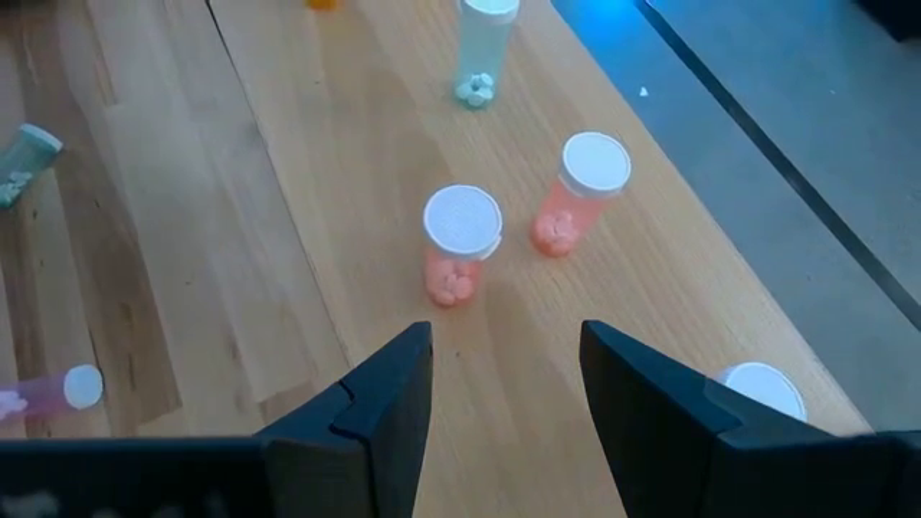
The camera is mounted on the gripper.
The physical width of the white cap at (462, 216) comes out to 2.6cm.
